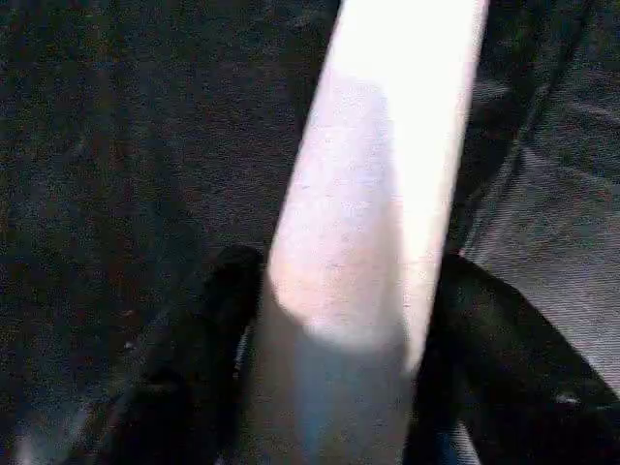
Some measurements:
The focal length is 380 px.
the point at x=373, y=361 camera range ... 7.7 centimeters
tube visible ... yes
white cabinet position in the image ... can't see any white cabinet
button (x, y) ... not in view
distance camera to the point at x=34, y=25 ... 20.6 centimeters
